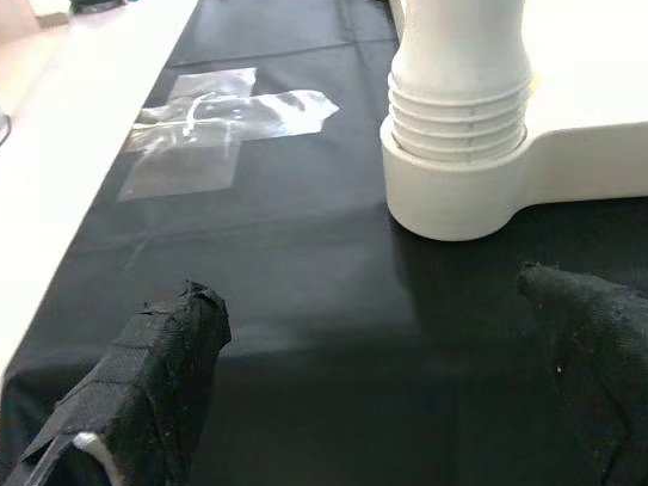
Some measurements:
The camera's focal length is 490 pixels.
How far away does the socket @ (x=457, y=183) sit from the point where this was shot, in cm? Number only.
15.3

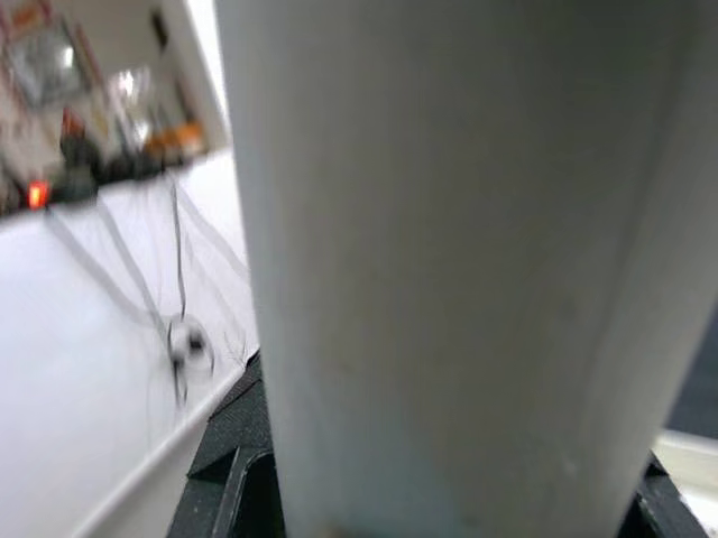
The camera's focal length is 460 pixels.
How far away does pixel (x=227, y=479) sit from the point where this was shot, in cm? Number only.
6.5

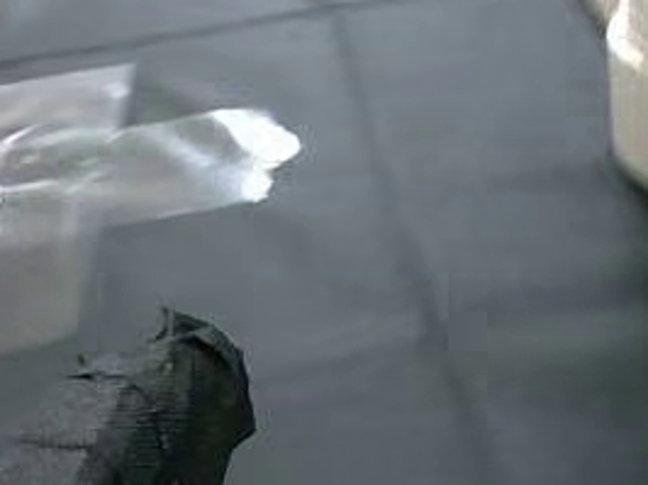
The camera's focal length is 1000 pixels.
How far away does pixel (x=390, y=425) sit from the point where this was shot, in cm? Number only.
17.7

